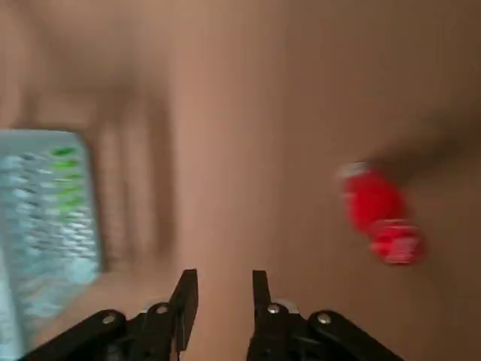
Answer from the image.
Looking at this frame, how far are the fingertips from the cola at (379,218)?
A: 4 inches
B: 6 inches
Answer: B
